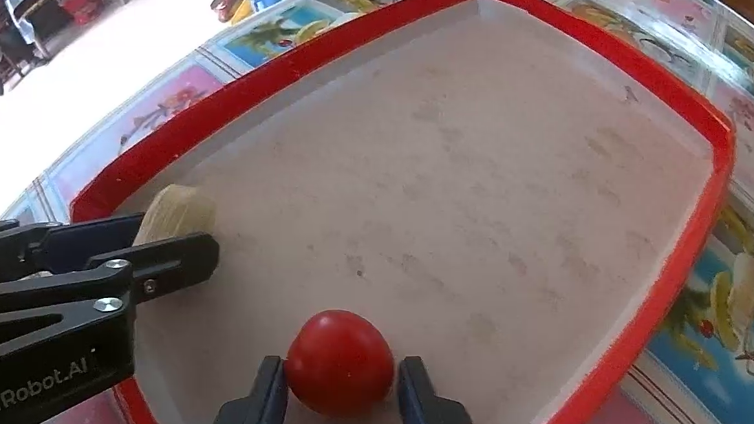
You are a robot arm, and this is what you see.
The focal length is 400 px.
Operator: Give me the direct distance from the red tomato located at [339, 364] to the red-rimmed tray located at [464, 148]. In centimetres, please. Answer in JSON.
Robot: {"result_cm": 11.6}
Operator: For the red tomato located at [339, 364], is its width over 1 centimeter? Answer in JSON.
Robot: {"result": true}
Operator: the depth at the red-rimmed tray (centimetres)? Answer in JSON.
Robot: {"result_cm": 16.9}
